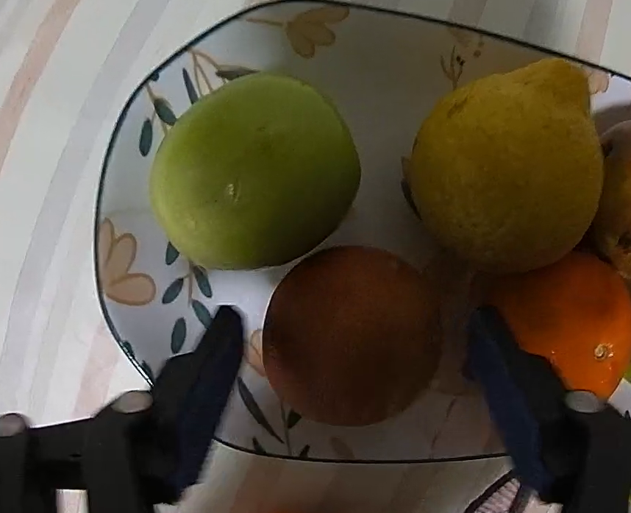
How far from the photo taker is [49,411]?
6.65 inches

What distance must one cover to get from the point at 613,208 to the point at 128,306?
0.533 feet

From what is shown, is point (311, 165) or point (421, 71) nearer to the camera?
point (311, 165)

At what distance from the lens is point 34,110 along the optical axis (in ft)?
0.507

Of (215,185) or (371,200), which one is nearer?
(215,185)

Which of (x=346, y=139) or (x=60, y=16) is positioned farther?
(x=60, y=16)

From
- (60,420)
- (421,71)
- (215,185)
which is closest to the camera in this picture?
(215,185)

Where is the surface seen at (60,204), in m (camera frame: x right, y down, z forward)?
(-0.103, -0.017, 0.160)

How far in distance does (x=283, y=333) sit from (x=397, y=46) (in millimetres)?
103

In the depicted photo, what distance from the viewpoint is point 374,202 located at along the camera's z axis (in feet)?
0.533

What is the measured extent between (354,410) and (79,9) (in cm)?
18.3

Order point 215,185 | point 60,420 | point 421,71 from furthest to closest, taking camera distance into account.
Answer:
point 60,420, point 421,71, point 215,185

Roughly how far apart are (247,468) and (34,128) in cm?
16.6

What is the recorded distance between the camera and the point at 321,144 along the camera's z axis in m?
0.109

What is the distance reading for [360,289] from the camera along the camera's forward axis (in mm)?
112

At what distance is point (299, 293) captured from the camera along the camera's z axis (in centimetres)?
11.7

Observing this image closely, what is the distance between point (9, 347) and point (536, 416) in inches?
7.81

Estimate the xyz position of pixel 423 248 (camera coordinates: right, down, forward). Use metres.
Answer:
(0.040, -0.003, 0.166)

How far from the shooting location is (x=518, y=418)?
0.073m

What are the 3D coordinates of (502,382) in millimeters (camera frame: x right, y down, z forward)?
(37, 26, 84)

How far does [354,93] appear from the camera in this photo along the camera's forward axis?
0.505ft

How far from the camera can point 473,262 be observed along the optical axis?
0.130 m
